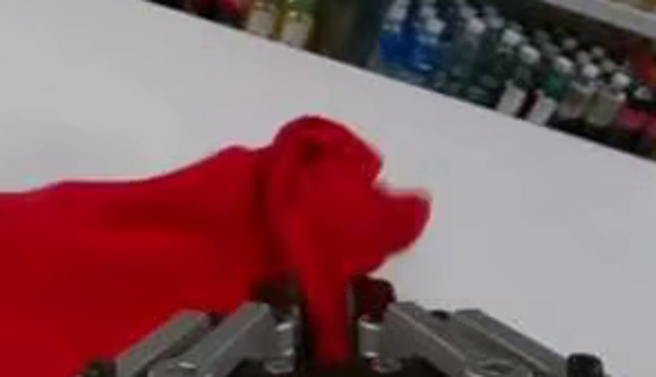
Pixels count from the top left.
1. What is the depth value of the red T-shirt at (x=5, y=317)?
Somewhere near 0.281 m.
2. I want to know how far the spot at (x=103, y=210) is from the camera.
0.325 m from the camera.
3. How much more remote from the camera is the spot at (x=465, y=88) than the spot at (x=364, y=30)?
0.212 m behind.
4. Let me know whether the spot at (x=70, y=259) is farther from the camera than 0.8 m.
no
